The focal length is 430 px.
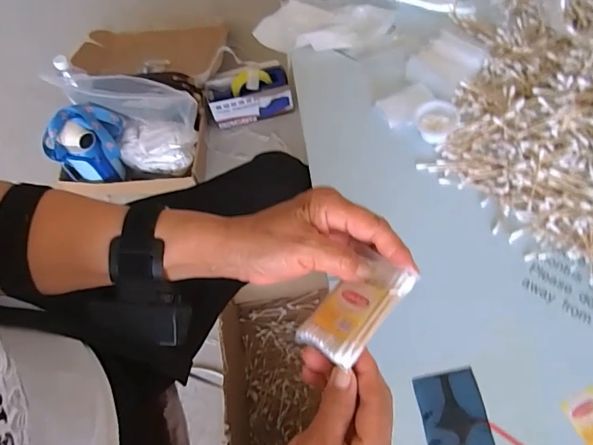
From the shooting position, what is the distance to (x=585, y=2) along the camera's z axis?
53.9 centimetres

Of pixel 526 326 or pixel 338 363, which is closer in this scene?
pixel 338 363

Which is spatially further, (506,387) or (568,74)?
(568,74)

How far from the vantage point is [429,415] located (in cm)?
39.3

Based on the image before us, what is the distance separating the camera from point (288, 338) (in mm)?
874

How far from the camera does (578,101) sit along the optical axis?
45.8 centimetres

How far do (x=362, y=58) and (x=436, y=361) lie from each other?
1.345 ft

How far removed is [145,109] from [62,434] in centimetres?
73.4

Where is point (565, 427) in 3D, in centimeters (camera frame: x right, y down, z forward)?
(24.2, 18.4, 37.2)

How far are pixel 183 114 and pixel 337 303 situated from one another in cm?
72.2

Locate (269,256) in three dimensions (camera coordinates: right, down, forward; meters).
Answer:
(-0.017, 0.023, 0.287)

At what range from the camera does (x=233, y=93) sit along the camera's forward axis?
42.11 inches

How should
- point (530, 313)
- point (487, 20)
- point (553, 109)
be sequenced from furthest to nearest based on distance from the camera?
1. point (487, 20)
2. point (553, 109)
3. point (530, 313)

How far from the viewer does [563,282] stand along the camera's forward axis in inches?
16.97

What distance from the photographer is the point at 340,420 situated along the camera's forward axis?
0.261 meters

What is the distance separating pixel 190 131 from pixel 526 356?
80.4 cm

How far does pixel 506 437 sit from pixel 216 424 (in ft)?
2.019

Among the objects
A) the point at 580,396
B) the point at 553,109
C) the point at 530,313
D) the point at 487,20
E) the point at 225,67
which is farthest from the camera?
the point at 225,67

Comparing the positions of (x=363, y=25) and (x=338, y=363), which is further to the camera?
(x=363, y=25)

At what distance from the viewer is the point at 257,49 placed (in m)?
1.401

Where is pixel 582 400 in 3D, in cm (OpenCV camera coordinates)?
(26.4, 16.5, 38.1)

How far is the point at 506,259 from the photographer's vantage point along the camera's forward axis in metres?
0.450

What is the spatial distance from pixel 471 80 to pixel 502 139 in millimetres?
105
